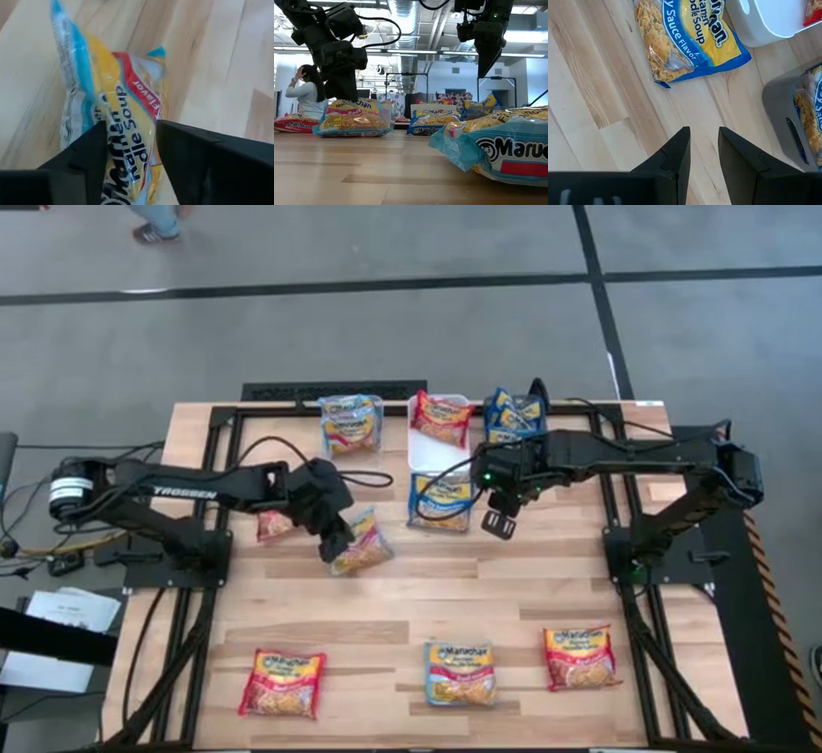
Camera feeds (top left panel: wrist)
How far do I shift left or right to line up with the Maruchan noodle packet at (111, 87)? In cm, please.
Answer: 1.1 left
